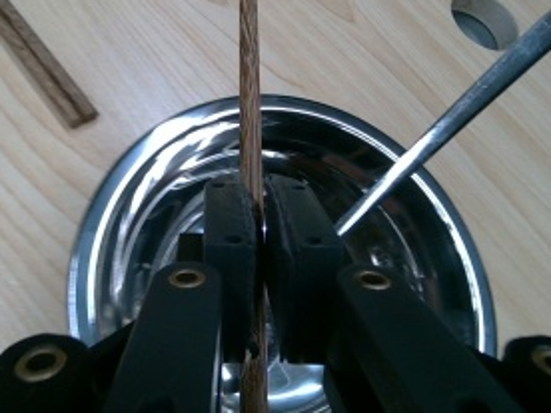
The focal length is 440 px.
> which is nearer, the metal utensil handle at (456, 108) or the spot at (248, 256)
The spot at (248, 256).
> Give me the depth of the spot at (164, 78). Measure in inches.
8.2 inches.
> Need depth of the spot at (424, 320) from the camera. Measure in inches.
2.6 inches.
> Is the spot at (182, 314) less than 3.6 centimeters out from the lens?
No.
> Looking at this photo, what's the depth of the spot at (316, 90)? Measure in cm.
23.7 centimeters.
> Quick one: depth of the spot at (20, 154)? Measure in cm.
17.3 centimeters.
